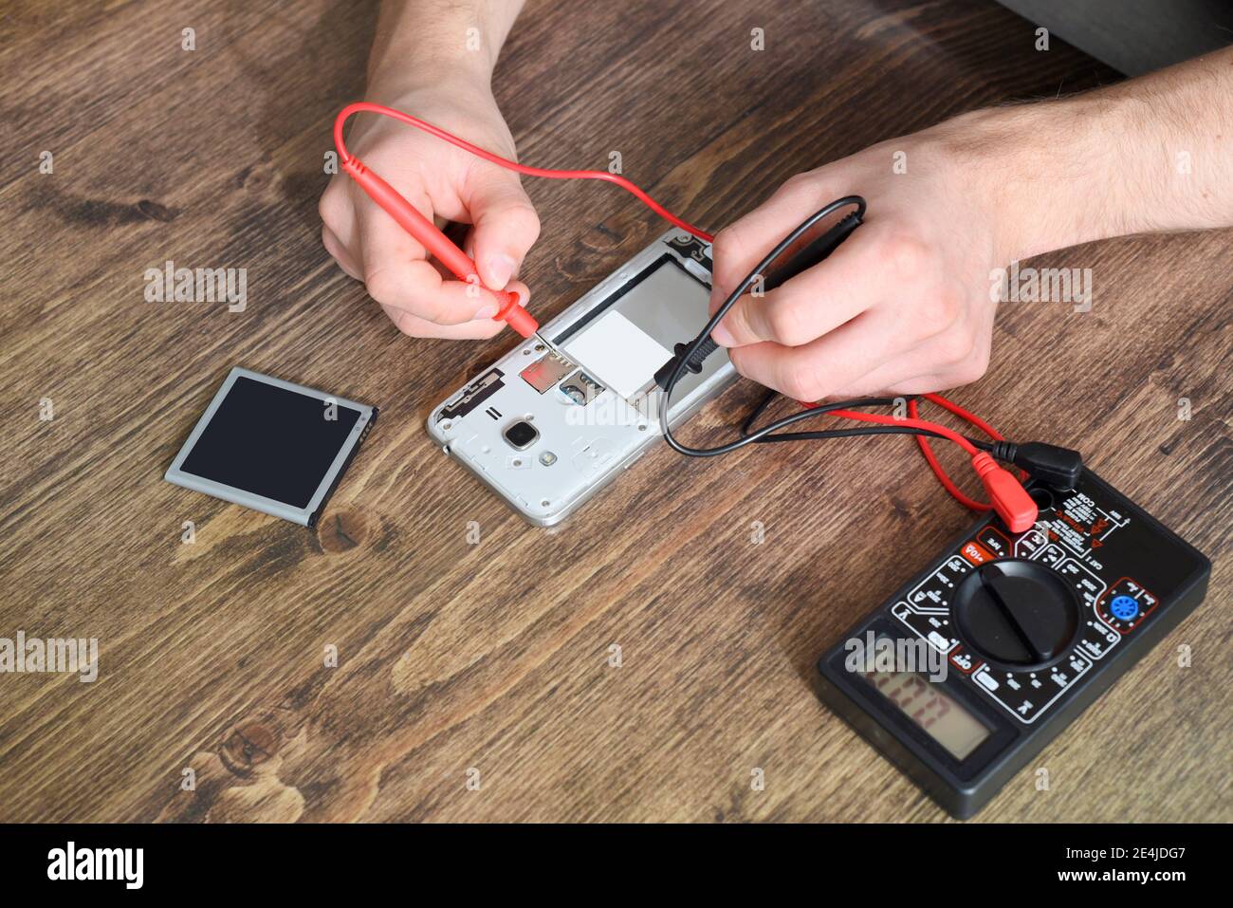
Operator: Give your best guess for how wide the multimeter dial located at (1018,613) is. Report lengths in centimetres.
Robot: About 4.2 centimetres.
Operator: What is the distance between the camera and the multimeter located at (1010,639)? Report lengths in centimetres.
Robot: About 56.9 centimetres.
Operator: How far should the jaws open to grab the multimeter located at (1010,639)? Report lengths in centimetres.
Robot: About 7.0 centimetres.
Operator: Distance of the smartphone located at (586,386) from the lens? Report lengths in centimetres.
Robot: About 63.1 centimetres.
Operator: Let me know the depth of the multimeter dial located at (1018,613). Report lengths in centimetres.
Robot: About 57.0 centimetres.
